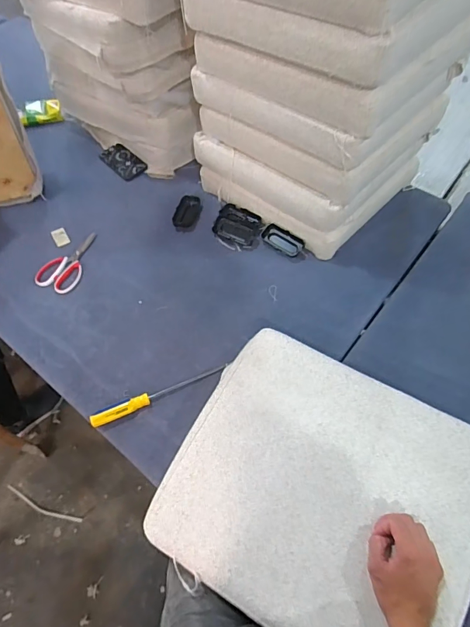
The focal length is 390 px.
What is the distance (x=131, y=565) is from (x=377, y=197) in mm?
1393

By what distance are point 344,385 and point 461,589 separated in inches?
12.83

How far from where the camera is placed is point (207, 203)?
109.2cm

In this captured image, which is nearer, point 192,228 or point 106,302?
point 106,302

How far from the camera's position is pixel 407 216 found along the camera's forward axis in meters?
1.058

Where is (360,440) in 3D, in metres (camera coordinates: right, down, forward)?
(0.211, 0.213, 0.657)

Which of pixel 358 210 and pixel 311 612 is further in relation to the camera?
pixel 358 210

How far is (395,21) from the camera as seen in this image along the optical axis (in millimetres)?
599

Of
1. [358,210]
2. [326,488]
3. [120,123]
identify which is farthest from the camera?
[120,123]

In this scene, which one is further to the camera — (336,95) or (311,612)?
(336,95)

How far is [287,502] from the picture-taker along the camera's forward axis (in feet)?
1.997

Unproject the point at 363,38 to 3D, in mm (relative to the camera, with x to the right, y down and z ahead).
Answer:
(202, -430, 615)

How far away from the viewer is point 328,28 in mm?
633

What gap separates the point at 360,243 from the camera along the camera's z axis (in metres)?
1.031

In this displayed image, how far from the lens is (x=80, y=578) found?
1341mm

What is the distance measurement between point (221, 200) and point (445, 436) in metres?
0.794

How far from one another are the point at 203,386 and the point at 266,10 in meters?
0.705

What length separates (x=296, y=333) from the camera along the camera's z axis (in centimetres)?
87.9

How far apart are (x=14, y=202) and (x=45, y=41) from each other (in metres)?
0.465

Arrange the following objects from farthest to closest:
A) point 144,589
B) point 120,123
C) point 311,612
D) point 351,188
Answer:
point 144,589 → point 120,123 → point 351,188 → point 311,612

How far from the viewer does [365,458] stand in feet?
2.112

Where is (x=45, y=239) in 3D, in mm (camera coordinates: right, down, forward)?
(-519, -202, 1075)

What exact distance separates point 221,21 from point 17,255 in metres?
0.740
